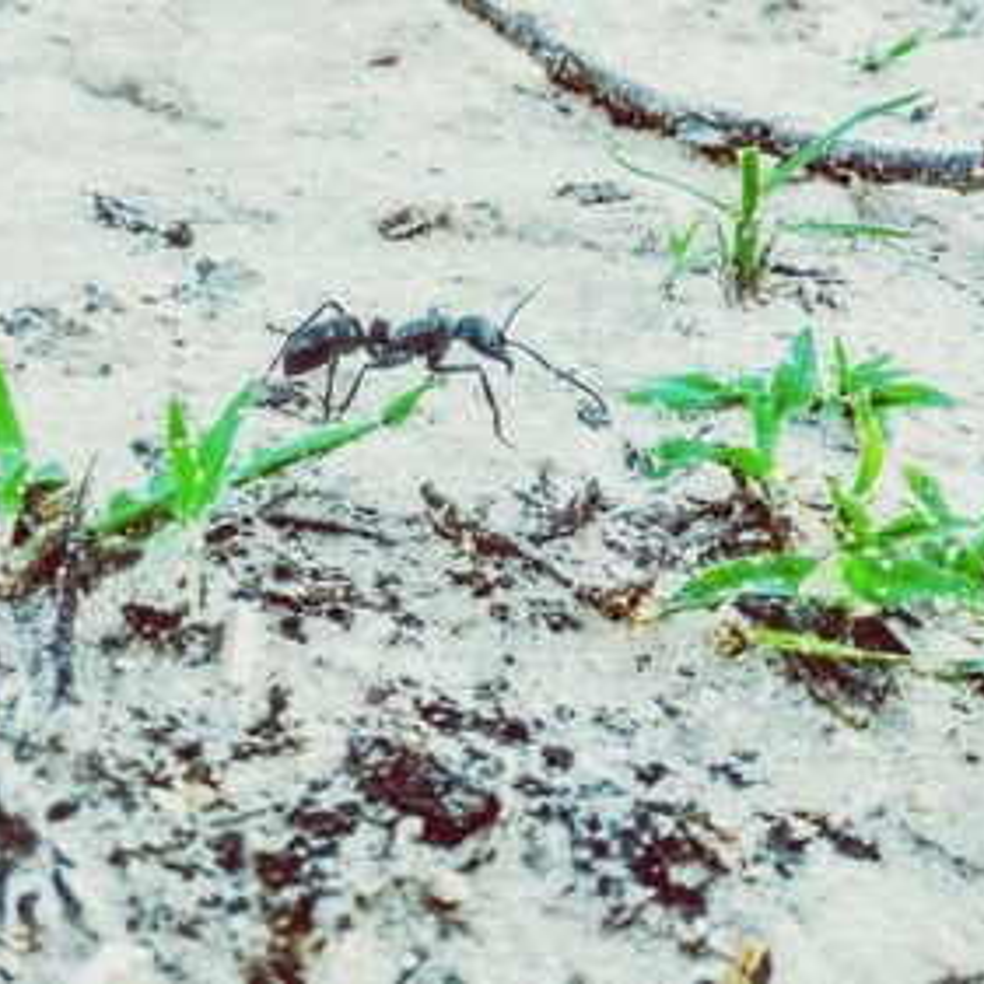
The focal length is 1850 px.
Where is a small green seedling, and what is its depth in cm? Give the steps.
Position in the image: (751, 218)
Edge pixels: (667, 260), (915, 96)
Span in the image = √((915 − 667)² + (260 − 96)²) = 297 px
Physical span ≈ 2.4 cm
Distance from the camera = focal length × physical span ÷ span in the image = 1850 × 2.4 ÷ 297 = 14.9 cm
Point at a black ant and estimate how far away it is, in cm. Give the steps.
Position in the image: (407, 348)
Edge pixels: (285, 341), (604, 400)
Span in the image = √((604 − 285)² + (400 − 341)²) = 324 px
Physical span ≈ 2.3 cm
Distance from the camera = focal length × physical span ÷ span in the image = 1850 × 2.3 ÷ 324 = 13.1 cm
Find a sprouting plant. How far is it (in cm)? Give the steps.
Position in the image: (222, 470)
Edge pixels: (96, 520), (435, 383)
Span in the image = √((435 − 96)² + (520 − 383)²) = 366 px
Physical span ≈ 2.1 cm
Distance from the camera = focal length × physical span ÷ span in the image = 1850 × 2.1 ÷ 366 = 10.6 cm
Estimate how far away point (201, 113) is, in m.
0.18
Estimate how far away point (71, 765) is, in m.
0.09
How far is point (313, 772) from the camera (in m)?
0.10
